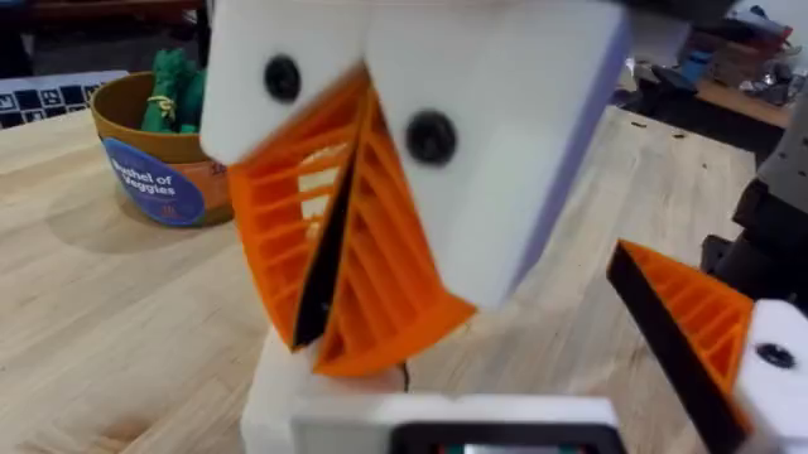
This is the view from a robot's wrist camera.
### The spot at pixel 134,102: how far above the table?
Approximately 7.6 centimetres

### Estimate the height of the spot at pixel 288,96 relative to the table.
Approximately 23.8 centimetres

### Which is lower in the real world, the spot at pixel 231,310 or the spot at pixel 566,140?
The spot at pixel 231,310

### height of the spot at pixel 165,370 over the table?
Approximately 0.0 centimetres

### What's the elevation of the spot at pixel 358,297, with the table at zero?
Approximately 19.9 centimetres

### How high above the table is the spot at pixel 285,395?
Approximately 17.4 centimetres

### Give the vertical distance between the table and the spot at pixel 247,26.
Approximately 24.8 centimetres

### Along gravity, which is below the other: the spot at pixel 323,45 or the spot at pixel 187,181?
The spot at pixel 187,181

